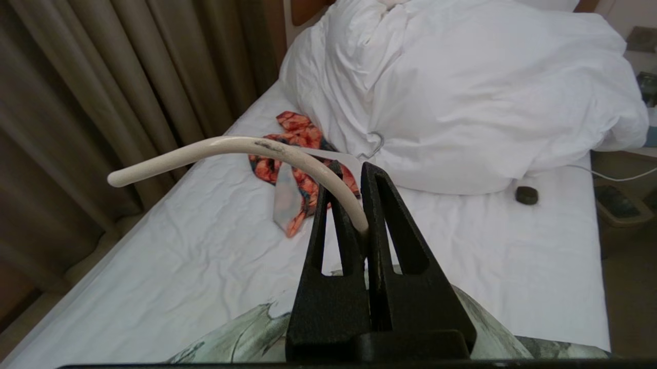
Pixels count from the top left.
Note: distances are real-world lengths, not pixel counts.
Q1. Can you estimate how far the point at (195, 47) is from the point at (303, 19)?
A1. about 0.61 m

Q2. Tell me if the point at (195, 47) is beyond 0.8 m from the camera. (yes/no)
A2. yes

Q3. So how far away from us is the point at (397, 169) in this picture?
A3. about 0.93 m

